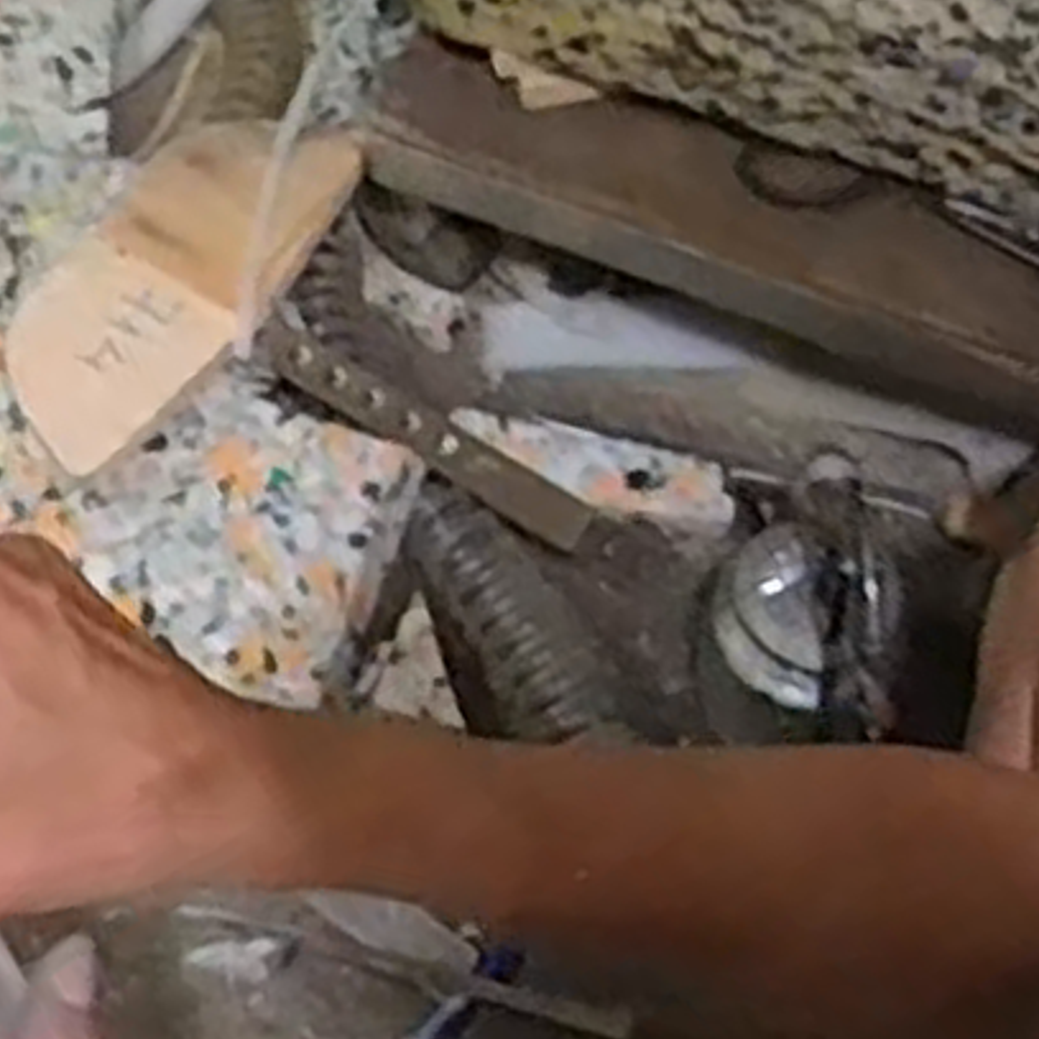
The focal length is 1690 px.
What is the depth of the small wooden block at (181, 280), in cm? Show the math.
Edges: (349, 134), (49, 455)
Real size ≈ 26.2 cm
Size in pixels = sqrt((349 - 49)^2 + (455 - 134)^2) = 439 px
Depth = focal length * real size / size in pixels = 1690 * 26.2 / 439 = 100.9 cm
